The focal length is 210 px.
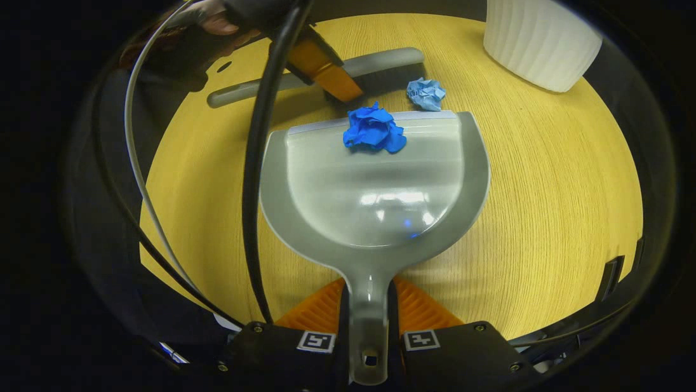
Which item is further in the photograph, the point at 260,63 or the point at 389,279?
the point at 260,63

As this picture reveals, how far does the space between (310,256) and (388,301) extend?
7.0cm

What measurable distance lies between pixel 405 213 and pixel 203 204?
0.281 metres

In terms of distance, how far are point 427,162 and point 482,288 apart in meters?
0.148

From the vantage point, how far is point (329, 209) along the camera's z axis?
0.185 meters

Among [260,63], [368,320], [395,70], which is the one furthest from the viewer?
[260,63]

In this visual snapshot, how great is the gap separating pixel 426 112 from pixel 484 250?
0.529ft

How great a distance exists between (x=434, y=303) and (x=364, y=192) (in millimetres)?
119

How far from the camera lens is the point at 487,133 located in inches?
6.94

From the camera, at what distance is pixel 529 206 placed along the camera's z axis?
0.146 m

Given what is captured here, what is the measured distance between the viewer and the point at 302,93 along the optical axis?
0.252m

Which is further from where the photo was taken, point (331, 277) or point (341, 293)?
point (331, 277)

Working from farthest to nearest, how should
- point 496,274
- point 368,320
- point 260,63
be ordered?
point 260,63, point 496,274, point 368,320

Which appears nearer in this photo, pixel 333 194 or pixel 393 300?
pixel 393 300

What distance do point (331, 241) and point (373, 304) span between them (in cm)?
7.6

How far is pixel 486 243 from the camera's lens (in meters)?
0.152

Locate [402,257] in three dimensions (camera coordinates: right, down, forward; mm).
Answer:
(41, 54, 145)

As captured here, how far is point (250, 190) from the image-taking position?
0.077 m

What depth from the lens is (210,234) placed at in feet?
0.770

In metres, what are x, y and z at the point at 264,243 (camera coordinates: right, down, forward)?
(-0.094, 0.059, 0.208)

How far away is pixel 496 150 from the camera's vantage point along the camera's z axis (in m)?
0.170

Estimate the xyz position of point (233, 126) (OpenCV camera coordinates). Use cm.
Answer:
(-18.7, -12.4, 27.1)

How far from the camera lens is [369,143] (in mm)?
175
